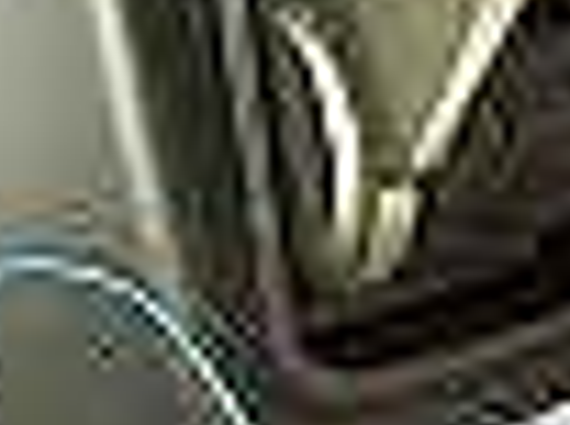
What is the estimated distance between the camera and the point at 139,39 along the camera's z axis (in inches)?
15.55

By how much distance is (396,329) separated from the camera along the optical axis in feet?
1.508

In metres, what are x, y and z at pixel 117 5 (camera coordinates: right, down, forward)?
(-0.063, -0.080, 0.395)

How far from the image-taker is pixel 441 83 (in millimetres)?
308

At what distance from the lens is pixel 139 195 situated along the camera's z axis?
0.400m

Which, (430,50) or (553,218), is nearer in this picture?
(430,50)

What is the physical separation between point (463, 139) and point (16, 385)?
7.31 inches

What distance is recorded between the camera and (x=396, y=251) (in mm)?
359

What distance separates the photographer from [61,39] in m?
0.390

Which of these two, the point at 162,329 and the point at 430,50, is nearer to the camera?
the point at 430,50

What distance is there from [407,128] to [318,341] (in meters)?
0.142

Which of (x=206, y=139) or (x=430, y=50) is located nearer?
(x=430, y=50)

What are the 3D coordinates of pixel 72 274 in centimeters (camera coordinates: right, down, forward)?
(-7.9, 2.3, 38.8)

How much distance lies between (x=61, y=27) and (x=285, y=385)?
0.547 feet

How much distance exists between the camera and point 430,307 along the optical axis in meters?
0.481

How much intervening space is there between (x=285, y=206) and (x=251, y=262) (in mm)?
25

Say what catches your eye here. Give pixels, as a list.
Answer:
- blue cable [27, 262]

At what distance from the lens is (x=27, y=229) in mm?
383
